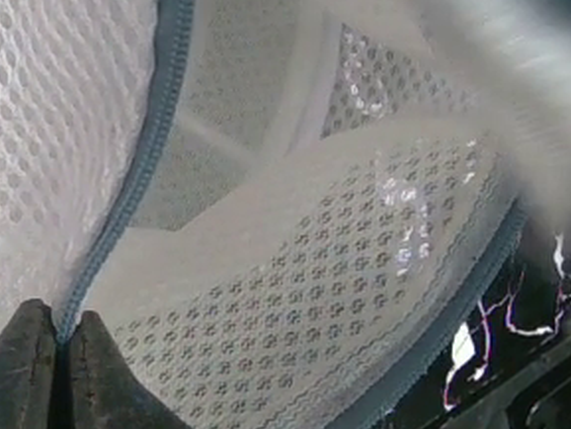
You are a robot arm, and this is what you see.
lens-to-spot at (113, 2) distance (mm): 136
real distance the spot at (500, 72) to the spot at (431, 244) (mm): 93
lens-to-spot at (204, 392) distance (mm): 164
